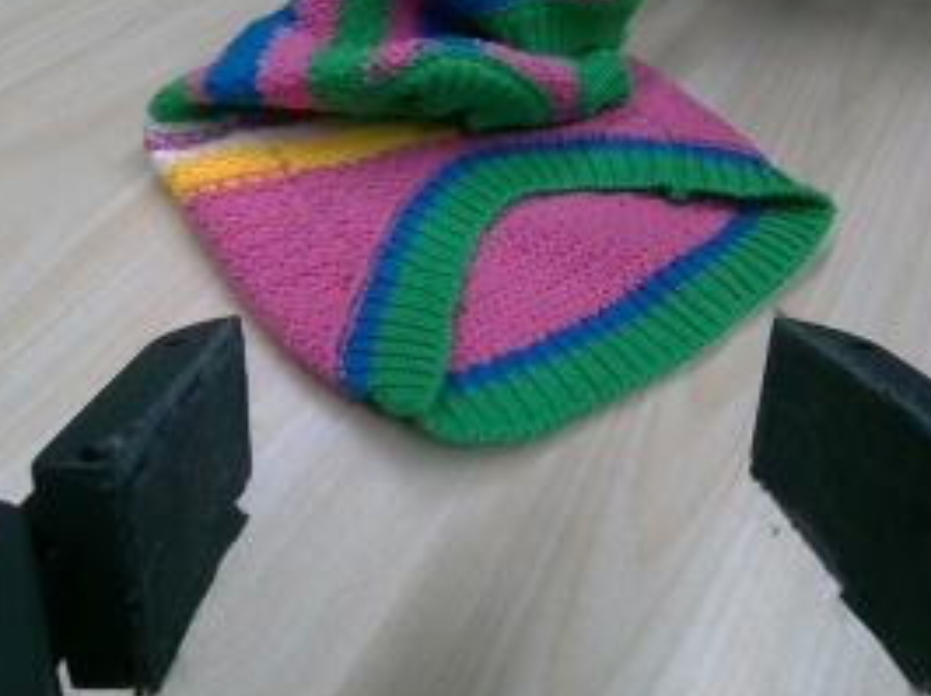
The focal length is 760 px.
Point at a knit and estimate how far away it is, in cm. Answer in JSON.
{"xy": [435, 5], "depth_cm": 22.4}
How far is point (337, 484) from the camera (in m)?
0.16
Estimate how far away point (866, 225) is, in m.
0.23
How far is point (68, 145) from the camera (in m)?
0.22
